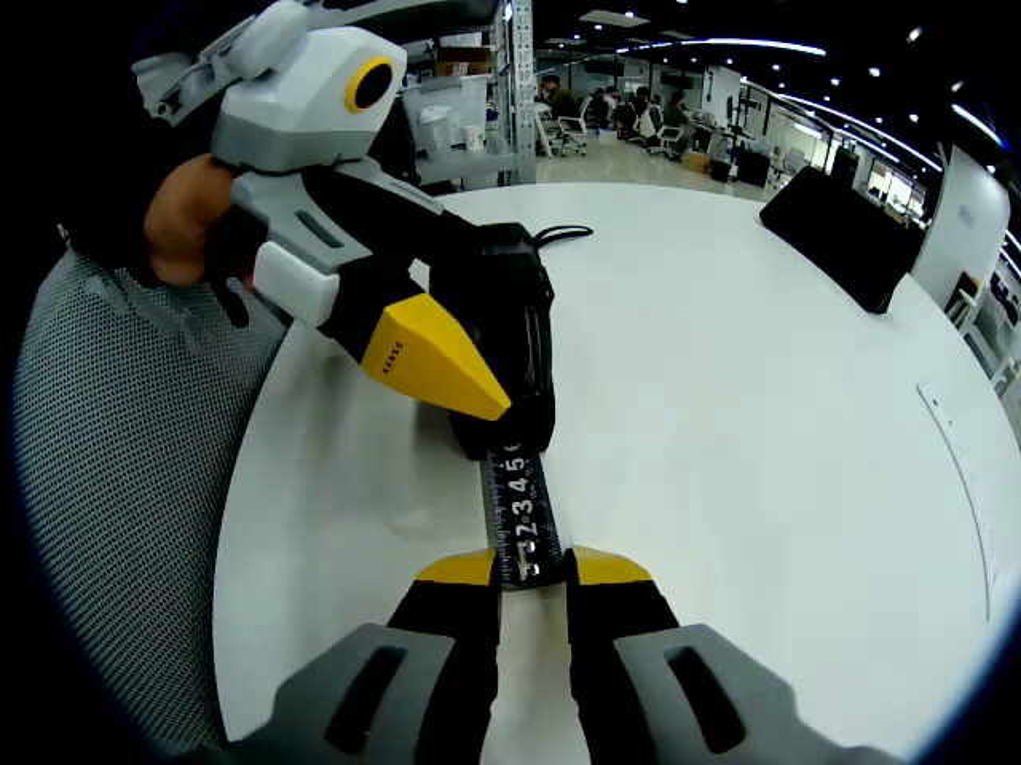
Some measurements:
estimated depth of the black tape measure - 5.2 inches
the black tape measure width (real) - 0.9 inches
